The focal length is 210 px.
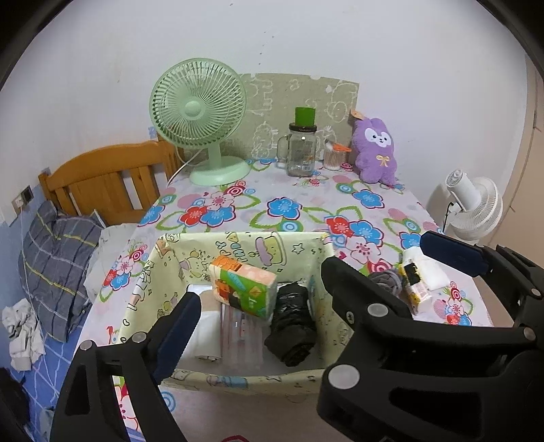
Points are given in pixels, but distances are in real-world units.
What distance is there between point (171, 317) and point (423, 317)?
0.318 m

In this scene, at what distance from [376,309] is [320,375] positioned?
0.088 m

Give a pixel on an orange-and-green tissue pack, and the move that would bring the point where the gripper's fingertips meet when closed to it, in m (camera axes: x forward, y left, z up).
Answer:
(245, 289), offset (0.069, 0.028, -0.016)

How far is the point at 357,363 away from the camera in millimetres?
45

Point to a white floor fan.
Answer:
(473,204)

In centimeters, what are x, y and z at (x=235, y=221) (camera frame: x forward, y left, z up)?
(39.4, 7.3, 3.0)

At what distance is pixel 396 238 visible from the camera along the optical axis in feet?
1.187

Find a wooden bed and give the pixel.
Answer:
(102, 177)

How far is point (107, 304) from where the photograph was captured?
0.240 meters

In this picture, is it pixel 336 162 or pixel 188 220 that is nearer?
pixel 188 220

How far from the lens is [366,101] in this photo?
0.504 m

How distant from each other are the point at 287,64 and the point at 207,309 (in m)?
0.626

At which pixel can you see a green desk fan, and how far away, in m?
(201, 112), 0.344 m

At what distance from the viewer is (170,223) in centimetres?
39.1

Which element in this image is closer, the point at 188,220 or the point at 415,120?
the point at 188,220

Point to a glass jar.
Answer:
(301,153)

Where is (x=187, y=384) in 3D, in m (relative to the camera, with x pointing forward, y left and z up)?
(0.114, 0.063, -0.106)

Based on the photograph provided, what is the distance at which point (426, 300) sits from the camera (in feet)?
0.686

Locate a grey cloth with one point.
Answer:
[384,281]

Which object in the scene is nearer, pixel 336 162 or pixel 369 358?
pixel 369 358

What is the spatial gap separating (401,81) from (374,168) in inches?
13.68

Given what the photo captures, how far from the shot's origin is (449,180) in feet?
1.820

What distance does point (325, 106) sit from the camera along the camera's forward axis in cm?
52.9
